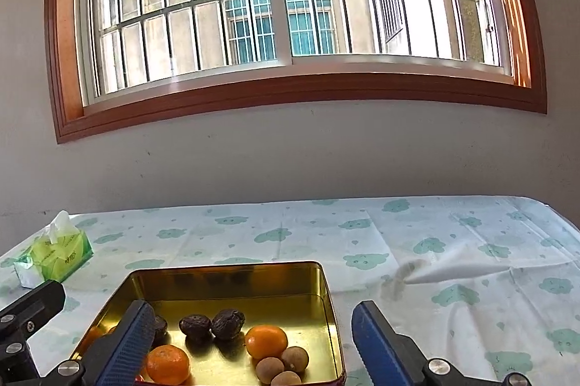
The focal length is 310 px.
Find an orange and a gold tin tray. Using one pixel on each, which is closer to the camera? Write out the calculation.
Orange: at (264, 340), depth ≈ 26.8 cm
Gold tin tray: at (286, 294), depth ≈ 36.4 cm
Depths: 26.8 < 36.4
Answer: orange
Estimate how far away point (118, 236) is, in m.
0.616
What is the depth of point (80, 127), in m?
0.834
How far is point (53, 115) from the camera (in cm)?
83.5
